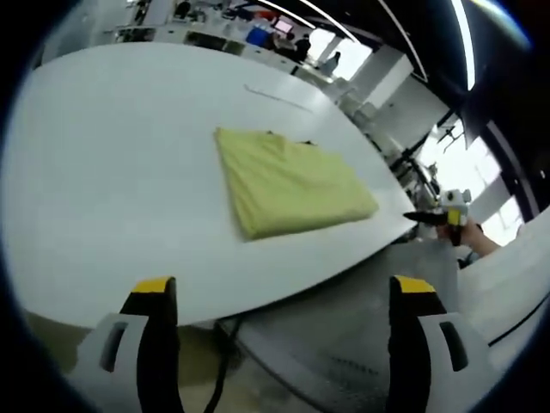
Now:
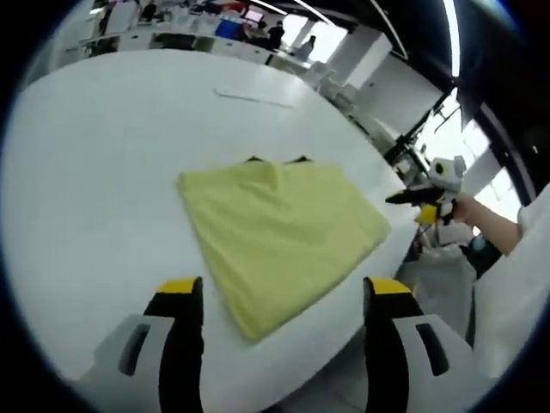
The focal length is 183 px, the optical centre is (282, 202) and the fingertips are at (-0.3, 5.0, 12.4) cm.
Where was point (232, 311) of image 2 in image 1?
[240, 211]
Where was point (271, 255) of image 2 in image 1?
[275, 187]
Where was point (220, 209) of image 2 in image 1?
[243, 152]
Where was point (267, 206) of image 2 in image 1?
[277, 161]
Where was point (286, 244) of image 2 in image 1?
[288, 184]
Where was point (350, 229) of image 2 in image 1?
[340, 193]
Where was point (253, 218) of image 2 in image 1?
[266, 163]
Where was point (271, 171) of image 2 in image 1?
[281, 141]
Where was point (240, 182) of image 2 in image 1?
[259, 142]
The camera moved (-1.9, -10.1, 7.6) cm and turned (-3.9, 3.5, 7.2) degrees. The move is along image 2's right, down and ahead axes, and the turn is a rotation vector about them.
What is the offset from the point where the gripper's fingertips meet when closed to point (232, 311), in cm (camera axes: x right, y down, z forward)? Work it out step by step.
Same point in image 1: (240, 211)
Lens distortion: too large to triangulate
Depth: about 14.6 cm
Right of the camera: about -4.7 cm
Down from the camera: about 10.2 cm
From the fingertips = (right, down, depth) - fingertips = (-4.7, 10.2, 14.6) - (-0.3, 5.0, 12.4) = (-4.4, 5.2, 2.2) cm
Would closing now pinch that exact spot? no
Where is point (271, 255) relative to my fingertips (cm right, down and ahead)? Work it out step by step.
Same point in image 1: (275, 187)
Lens distortion: small
With the camera's turn undone = (275, 187) rotated by (3.9, -3.5, -7.2) degrees = (261, 176)
Parallax in y = 176 - 255 = -79 px
Pixels from centre = 176 - 202 = -26 px
Depth = (focal length * move down - pixels from centre * move ahead) / parallax = (183 * (-10.1) - (-26) * 7.6) / (-79) = (-1848.3 - (-197.6)) / (-79) = -1650.7 / (-79) = 20.9 cm
Right of the camera: about -1.3 cm
Down from the camera: about 6.2 cm
From the fingertips = (right, down, depth) - fingertips = (-1.3, 6.2, 20.9) - (-0.3, 5.0, 12.4) = (-1.0, 1.2, 8.5) cm
Would closing now pinch that exact spot? no
